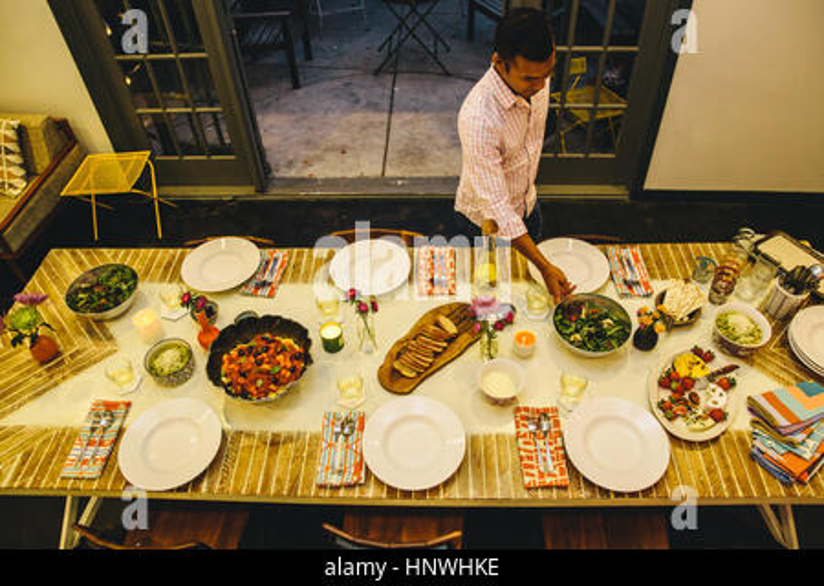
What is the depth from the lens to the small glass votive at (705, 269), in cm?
223.3
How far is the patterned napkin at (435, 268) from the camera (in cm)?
236.3
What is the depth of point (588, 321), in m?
2.05
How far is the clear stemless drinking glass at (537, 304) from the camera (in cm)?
216.6
